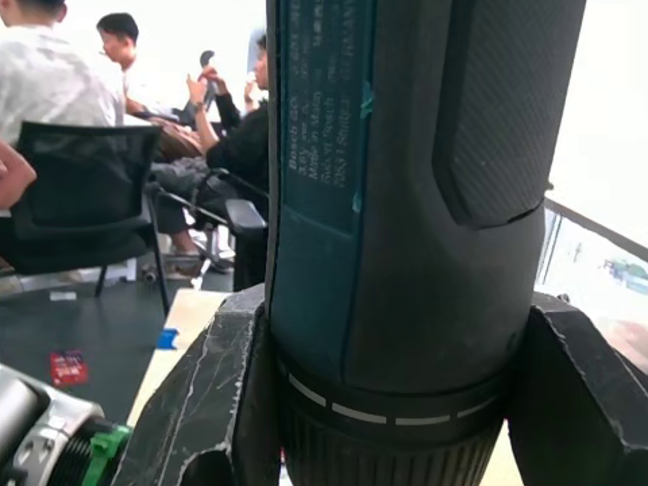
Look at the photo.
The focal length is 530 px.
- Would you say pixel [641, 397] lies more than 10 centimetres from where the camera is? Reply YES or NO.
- NO
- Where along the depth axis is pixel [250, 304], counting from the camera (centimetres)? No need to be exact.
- About 8 centimetres from the camera.
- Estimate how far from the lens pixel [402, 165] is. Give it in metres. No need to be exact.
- Estimated at 0.06 metres.
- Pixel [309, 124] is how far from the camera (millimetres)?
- Around 60 millimetres.
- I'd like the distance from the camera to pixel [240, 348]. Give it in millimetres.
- Close to 69 millimetres.
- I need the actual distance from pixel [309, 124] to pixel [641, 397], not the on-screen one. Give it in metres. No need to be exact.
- Estimated: 0.05 metres.
